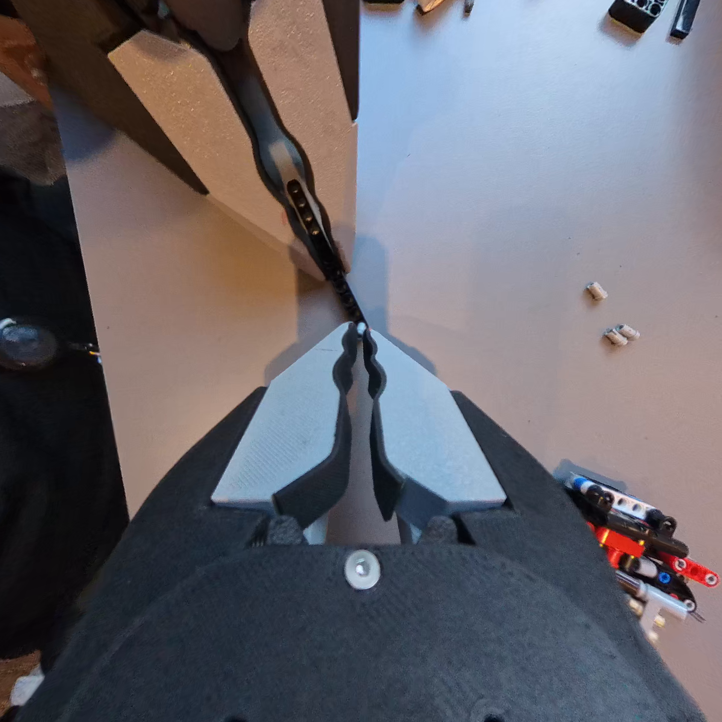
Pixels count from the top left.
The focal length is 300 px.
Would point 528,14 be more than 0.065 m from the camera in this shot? yes
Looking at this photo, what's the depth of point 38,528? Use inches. The camera is 6.9 in from point 38,528.
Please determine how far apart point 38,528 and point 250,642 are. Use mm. About 225 mm, straight-line.
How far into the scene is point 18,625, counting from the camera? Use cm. Roughly 19.8 cm.
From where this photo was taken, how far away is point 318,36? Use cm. The depth is 9.4 cm.
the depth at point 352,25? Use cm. Its depth is about 9.4 cm.
